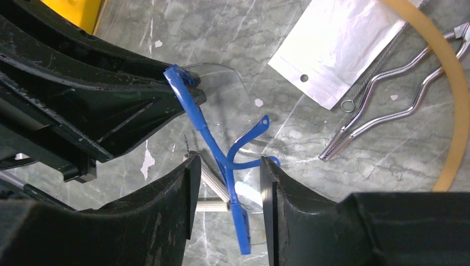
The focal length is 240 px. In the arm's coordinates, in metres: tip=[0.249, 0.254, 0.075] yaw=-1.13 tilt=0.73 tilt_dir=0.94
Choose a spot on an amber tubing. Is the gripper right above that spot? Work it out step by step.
Amber tubing: at (448, 54)
Going straight down, the gripper lands at: (263, 136)
Error right in the picture ≈ 0.116 m
Error up in the picture ≈ 0.065 m
Picture right, in the arm's axes = (cos(yaw), sin(yaw)) = (cos(-1.13), sin(-1.13)) = (0.427, -0.904)
Picture up, in the arm's axes = (-sin(yaw), cos(yaw)) = (0.904, 0.427)
Move = error right × picture right + error up × picture up = 0.116 × (0.427, -0.904) + 0.065 × (0.904, 0.427) = (0.108, -0.077) m
New position = tip + move = (0.249, 0.254) + (0.108, -0.077) = (0.357, 0.177) m
Length of the move = √(0.108² + (-0.077)²) = 0.133 m
Lined up (within 0.02 m)? 0.133 ≥ 0.02, so no
